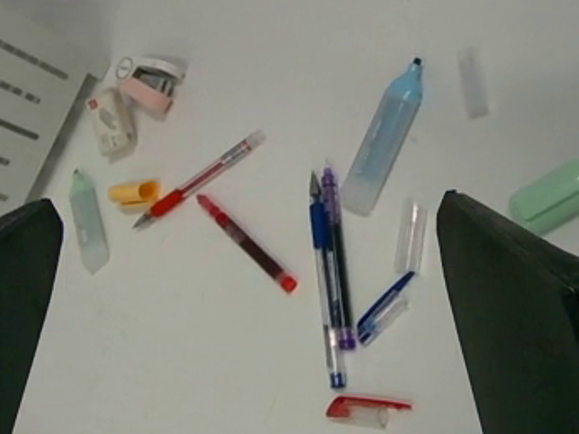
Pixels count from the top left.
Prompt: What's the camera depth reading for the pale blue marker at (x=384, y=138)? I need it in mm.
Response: About 413 millimetres.

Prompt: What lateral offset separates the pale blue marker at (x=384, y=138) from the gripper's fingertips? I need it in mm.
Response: Right 77 millimetres.

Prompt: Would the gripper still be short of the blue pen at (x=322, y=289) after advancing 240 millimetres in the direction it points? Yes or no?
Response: No.

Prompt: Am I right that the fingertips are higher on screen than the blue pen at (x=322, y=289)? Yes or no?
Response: Yes.

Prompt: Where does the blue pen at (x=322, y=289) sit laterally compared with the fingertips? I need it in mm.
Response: Right 37 millimetres.

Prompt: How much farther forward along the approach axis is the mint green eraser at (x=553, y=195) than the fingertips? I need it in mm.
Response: About 104 millimetres.

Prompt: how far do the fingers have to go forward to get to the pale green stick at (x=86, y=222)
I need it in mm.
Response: About 218 millimetres.

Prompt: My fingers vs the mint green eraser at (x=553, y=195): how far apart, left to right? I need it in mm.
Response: Right 148 millimetres.

